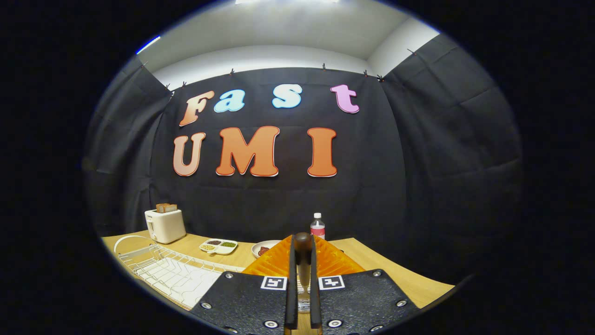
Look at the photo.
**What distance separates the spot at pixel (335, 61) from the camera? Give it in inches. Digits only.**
42.8

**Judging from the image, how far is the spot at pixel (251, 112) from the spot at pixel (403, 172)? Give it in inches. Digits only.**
39.2

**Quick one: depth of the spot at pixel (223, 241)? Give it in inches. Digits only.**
21.2

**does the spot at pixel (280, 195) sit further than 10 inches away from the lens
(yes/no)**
yes

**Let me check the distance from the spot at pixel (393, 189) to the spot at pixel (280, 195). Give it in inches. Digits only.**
24.3

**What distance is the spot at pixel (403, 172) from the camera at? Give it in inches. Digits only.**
30.0

